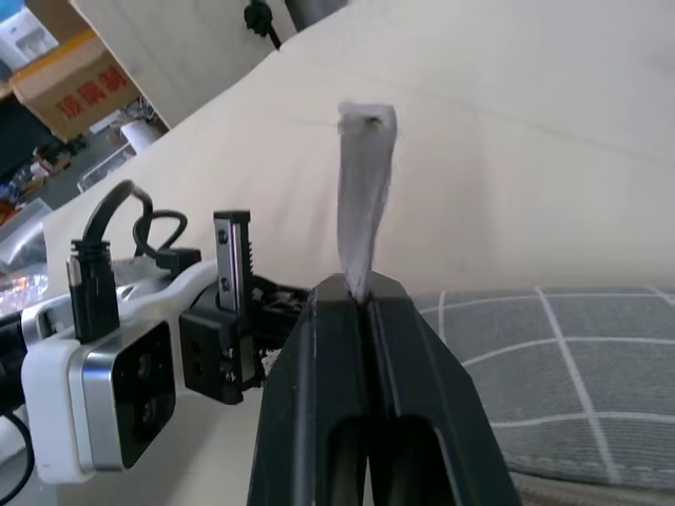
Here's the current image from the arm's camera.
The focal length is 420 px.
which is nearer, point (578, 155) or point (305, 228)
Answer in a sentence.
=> The nearer one is point (578, 155).
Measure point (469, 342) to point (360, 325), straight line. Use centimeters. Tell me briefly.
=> Roughly 12.0 cm.
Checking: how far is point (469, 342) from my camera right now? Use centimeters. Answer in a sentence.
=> It's 17.6 cm away.
